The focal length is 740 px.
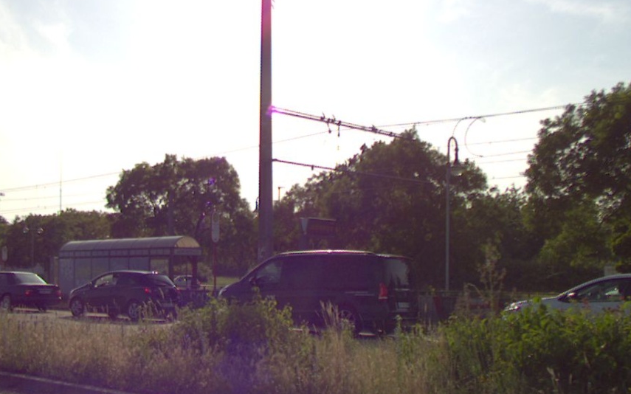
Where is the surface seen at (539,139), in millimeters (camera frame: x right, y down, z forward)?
(9324, -2314, 33724)

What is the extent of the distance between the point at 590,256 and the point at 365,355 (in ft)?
97.2

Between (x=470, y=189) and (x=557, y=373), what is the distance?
32537 millimetres

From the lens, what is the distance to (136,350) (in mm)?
8074

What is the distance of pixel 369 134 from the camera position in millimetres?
30773

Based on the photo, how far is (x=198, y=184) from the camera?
159ft

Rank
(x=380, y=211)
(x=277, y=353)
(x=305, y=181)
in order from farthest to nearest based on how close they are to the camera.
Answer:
(x=305, y=181) > (x=380, y=211) > (x=277, y=353)

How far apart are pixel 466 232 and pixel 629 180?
9.65 meters

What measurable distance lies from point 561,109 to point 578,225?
5344 mm

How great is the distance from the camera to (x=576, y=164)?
31307 mm

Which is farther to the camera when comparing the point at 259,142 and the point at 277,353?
the point at 259,142

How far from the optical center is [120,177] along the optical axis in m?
50.7

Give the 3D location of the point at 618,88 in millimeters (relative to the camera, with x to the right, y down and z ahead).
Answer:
(11700, -4101, 31927)

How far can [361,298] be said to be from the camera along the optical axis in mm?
16488

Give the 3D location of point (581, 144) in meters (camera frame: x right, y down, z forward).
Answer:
(11.05, -2.11, 34.05)

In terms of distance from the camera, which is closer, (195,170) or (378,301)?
(378,301)

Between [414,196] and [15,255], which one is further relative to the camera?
[15,255]

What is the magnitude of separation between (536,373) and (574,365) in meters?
0.26

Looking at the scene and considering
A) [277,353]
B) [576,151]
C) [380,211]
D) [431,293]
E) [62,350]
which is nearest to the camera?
[277,353]

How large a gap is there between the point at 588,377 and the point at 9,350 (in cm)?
611

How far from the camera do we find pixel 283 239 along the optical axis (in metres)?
48.5

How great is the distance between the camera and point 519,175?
113 feet

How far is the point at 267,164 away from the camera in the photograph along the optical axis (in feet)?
83.9
